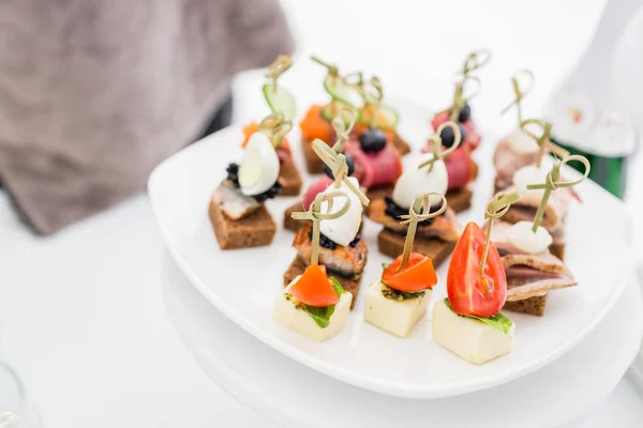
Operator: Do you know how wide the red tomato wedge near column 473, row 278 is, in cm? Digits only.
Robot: 2.8
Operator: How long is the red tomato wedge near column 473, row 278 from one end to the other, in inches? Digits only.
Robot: 1.8
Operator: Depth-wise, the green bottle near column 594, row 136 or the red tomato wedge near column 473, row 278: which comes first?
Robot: red tomato wedge
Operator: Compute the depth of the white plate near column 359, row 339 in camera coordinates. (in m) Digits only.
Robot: 0.554
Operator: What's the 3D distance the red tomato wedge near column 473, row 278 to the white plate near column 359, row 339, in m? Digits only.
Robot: 0.065
